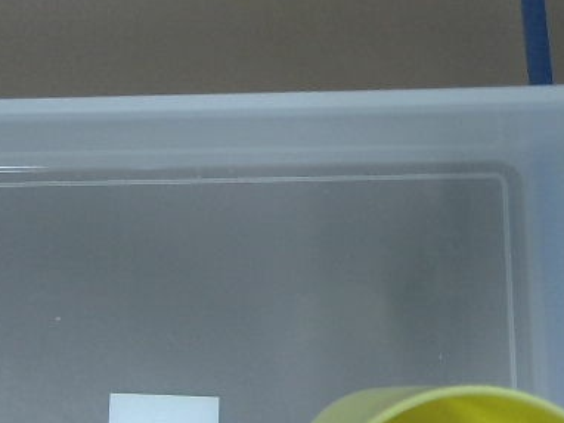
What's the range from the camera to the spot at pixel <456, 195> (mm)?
289
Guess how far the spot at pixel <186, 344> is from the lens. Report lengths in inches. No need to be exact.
11
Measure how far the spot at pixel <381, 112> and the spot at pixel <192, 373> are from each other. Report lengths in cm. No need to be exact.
14
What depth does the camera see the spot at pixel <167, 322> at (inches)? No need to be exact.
11
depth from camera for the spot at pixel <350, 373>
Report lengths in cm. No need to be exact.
29
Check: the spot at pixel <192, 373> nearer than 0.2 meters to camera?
No.
